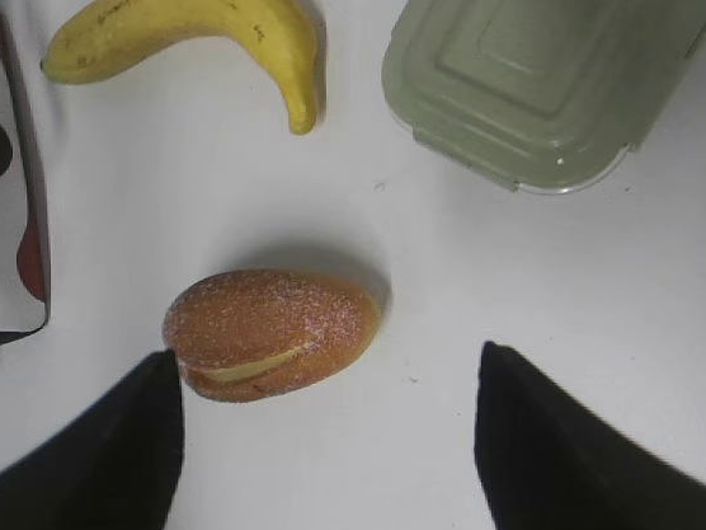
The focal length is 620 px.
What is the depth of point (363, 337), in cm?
28.8
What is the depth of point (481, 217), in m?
0.294
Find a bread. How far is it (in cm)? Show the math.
Pixel: (269, 332)
Edge pixels: (261, 270), (286, 393)
Apparent size = √((286 - 261)² + (393 - 270)²) = 126 px
Physical size ≈ 5.7 cm
Depth = focal length × physical size / apparent size = 620 × 5.7 / 126 = 28.0 cm
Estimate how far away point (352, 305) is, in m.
0.284
